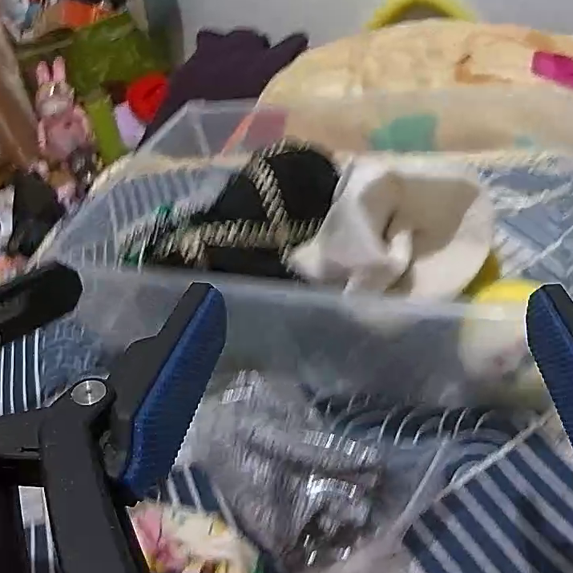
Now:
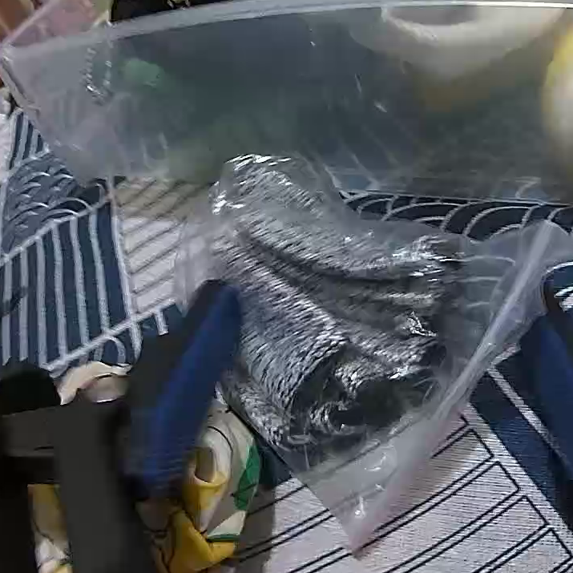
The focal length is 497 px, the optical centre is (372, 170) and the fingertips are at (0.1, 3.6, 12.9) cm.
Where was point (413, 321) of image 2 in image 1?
[362, 493]
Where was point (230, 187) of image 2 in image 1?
[230, 395]
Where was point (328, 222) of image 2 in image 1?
[301, 427]
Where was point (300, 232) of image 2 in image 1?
[281, 435]
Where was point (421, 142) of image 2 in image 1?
[373, 356]
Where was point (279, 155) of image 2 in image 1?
[266, 370]
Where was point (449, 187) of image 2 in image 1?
[393, 388]
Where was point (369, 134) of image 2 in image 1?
[335, 356]
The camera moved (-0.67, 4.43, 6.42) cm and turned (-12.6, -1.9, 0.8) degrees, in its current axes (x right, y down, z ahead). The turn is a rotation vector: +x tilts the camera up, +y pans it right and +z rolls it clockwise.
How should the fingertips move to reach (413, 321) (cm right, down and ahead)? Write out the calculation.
Same point in image 1: (362, 493)
Lens distortion: too large to triangulate
Estimated depth ≈ 9.4 cm
Right of the camera = (x − centre x) × depth / focal length = (413 − 372) × 9.4 / 497 = 0.8 cm
Down from the camera = (y − centre y) × depth / focal length = (321 − 170) × 9.4 / 497 = 2.9 cm
Offset = (right, down, depth) − fingertips = (0.8, 2.9, 9.4) − (0.1, 3.6, 12.9) = (0.7, -0.7, -3.5) cm
Between the fingers? maybe
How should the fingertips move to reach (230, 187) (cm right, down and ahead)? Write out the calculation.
Same point in image 1: (230, 395)
Lens distortion: too large to triangulate
Estimated depth ≈ 13.0 cm
Right of the camera = (x − centre x) × depth / focal length = (230 − 372) × 13.0 / 497 = -3.7 cm
Down from the camera = (y − centre y) × depth / focal length = (187 − 170) × 13.0 / 497 = 0.4 cm
Offset = (right, down, depth) − fingertips = (-3.7, 0.4, 13.0) − (0.1, 3.6, 12.9) = (-3.8, -3.2, 0.1) cm
Between the fingers? no
